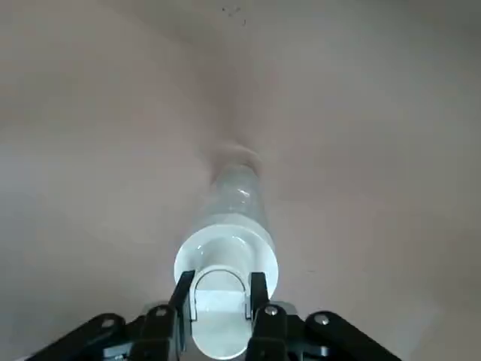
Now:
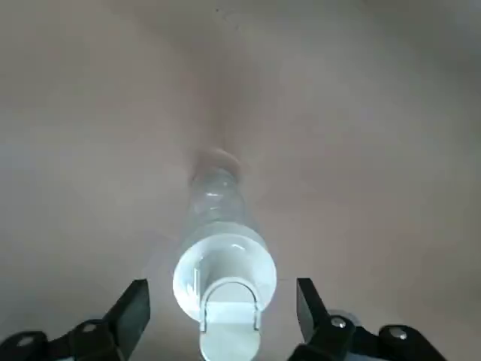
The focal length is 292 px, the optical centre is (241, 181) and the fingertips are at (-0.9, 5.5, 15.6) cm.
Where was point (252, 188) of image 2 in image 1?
[272, 182]
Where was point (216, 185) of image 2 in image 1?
[231, 181]
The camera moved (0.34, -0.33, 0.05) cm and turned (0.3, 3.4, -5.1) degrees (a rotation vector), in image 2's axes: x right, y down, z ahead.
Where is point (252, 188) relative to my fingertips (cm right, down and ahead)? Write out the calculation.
Same point in image 1: (272, 182)
Lens distortion: small
Without the rotation = (272, 182) rotated by (-0.3, -3.4, 5.1) degrees = (254, 185)
Shift in y = 185 - 188 = -3 px, too small to triangulate
Depth ≈ 38.9 cm
Right of the camera = (x - centre x) · depth / focal length = (252 - 241) · 38.9 / 292 = 1.5 cm
Down from the camera = (y - centre y) · depth / focal length = (188 - 181) · 38.9 / 292 = 0.9 cm
From the fingertips = (right, down, depth) - fingertips = (1.5, 0.9, 38.9) - (-0.9, 5.5, 15.6) = (2.4, -4.6, 23.3) cm
Between the fingers? no
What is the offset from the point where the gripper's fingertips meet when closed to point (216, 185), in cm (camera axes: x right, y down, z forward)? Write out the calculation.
Same point in image 1: (231, 181)
Lens distortion: small
Without the rotation = (231, 181) rotated by (-0.3, -3.4, 5.1) degrees = (214, 181)
Shift in y = 181 - 185 = -4 px, too small to triangulate
Depth ≈ 31.2 cm
Right of the camera = (x - centre x) · depth / focal length = (216 - 241) · 31.2 / 292 = -2.7 cm
Down from the camera = (y - centre y) · depth / focal length = (185 - 181) · 31.2 / 292 = 0.4 cm
From the fingertips = (right, down, depth) - fingertips = (-2.7, 0.4, 31.2) - (-0.9, 5.5, 15.6) = (-1.8, -5.1, 15.6) cm
Between the fingers? no
